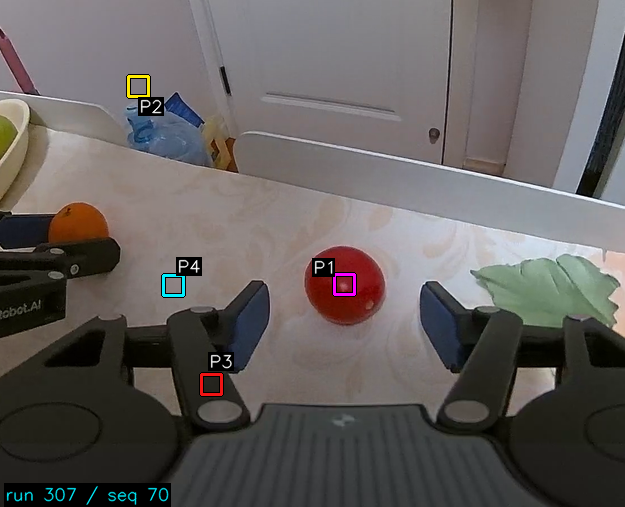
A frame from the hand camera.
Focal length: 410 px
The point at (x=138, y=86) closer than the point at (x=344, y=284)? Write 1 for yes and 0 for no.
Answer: 0
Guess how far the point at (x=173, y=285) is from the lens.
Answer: 20.2 centimeters.
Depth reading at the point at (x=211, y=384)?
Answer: 7.0 centimeters.
